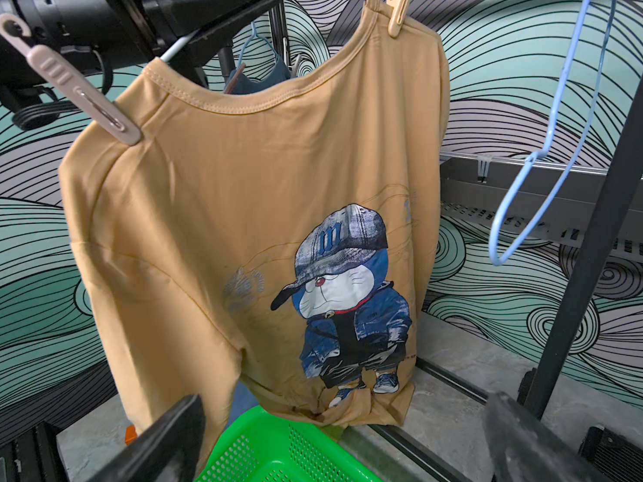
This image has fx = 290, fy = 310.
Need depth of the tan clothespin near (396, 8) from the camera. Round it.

The tan clothespin near (396, 8) sits about 27 centimetres away.

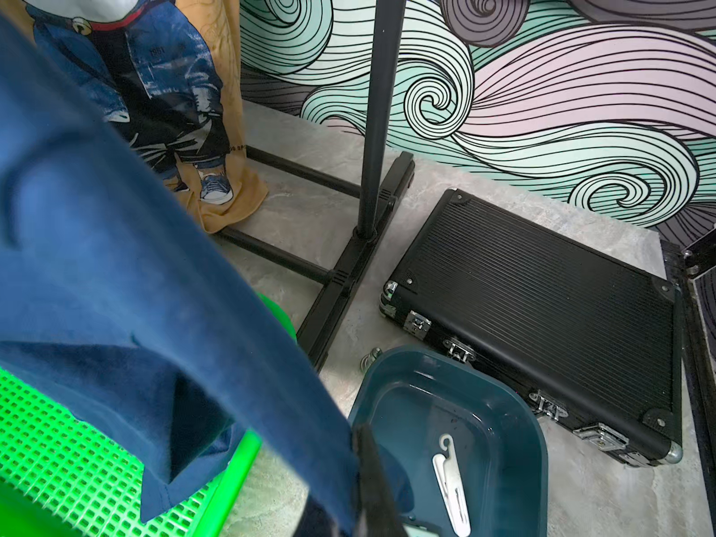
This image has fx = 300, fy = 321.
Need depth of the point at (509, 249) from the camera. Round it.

The point at (509, 249) sits about 39 centimetres away.

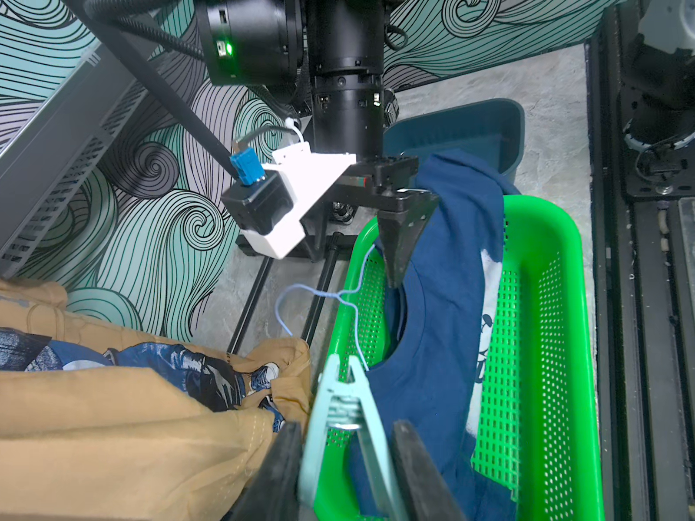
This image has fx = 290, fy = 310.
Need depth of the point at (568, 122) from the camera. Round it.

The point at (568, 122) sits about 49 centimetres away.

